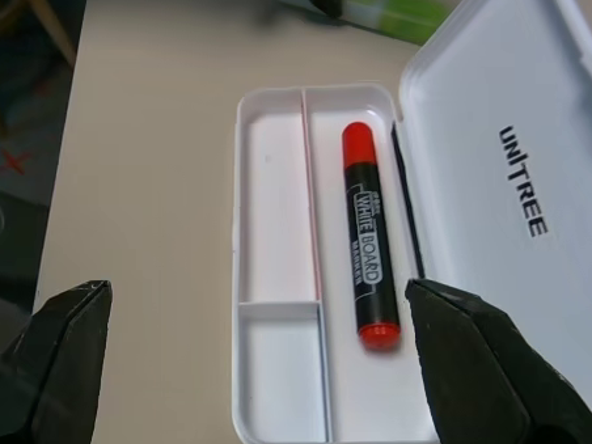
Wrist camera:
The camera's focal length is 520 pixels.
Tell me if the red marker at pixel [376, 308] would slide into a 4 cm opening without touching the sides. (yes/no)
Yes
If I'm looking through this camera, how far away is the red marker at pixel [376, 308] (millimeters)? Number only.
214
